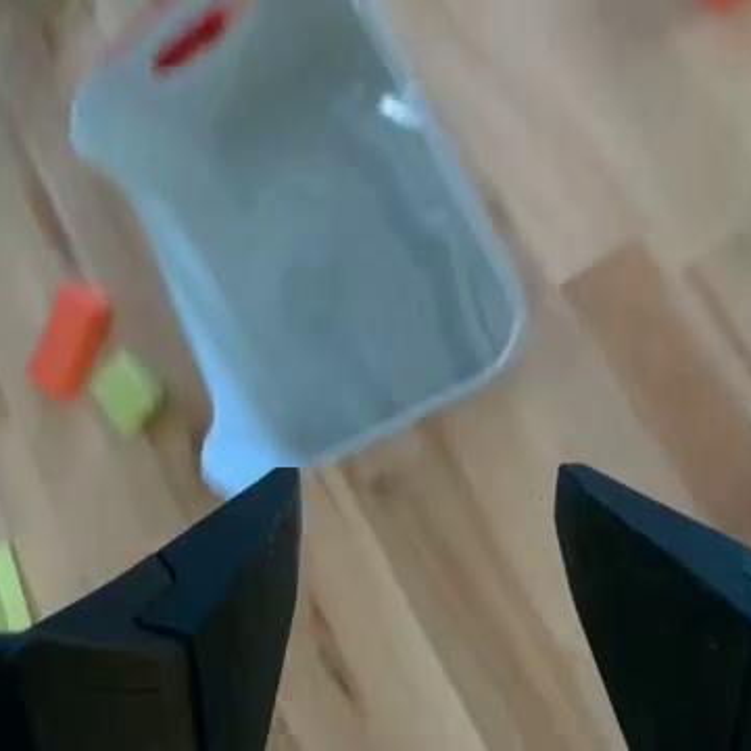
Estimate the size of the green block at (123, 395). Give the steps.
Actual size ≈ 3.3 cm
Opposite edges: (106, 413), (148, 372)
Apparent size = √((148 − 106)² + (413 − 372)²) = 59 px
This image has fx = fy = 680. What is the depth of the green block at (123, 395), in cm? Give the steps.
Depth = focal length × actual size ÷ apparent size = 680 × 3.3 ÷ 59 = 38.0 cm
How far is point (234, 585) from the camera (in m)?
0.07
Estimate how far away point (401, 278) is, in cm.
31.6
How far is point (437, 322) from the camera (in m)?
0.31
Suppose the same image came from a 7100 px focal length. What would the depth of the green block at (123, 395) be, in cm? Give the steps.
Depth = focal length × actual size ÷ apparent size = 7100 × 3.3 ÷ 59 = 397.1 cm
